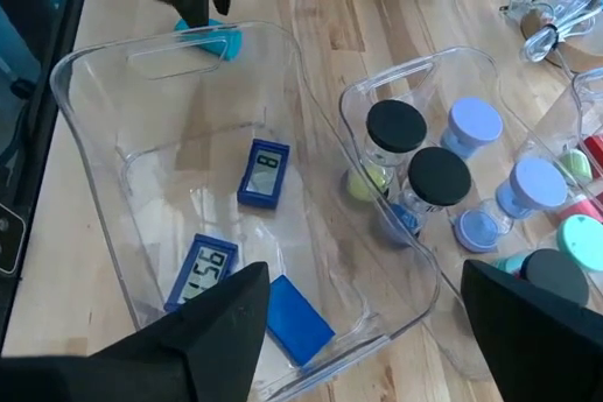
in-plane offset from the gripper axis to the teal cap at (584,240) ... right by 17 centimeters; down by 6 centimeters
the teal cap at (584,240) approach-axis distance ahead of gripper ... 15 centimeters
